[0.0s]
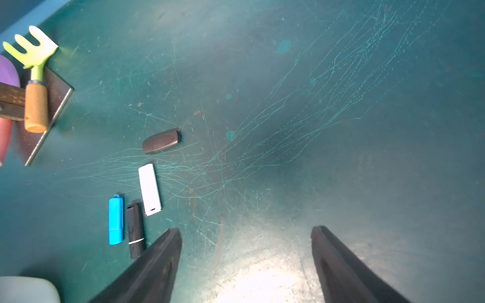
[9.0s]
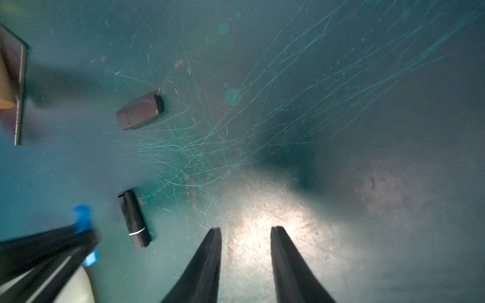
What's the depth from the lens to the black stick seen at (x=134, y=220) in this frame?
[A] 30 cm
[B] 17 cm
B
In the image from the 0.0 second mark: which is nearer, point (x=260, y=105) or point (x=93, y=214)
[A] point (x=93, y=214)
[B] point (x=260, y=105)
B
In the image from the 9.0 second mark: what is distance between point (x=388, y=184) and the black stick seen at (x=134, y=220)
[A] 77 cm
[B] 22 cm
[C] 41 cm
B
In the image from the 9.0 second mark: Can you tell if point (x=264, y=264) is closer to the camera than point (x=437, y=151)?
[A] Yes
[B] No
B
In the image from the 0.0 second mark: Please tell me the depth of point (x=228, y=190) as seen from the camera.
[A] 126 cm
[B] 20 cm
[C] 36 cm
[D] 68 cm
B
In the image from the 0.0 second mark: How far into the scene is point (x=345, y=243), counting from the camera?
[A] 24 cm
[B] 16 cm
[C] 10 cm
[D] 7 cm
B
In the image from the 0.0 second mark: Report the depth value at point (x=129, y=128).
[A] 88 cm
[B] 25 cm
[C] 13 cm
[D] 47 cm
B
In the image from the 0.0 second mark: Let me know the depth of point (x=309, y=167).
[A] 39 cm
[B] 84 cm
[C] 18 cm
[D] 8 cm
C
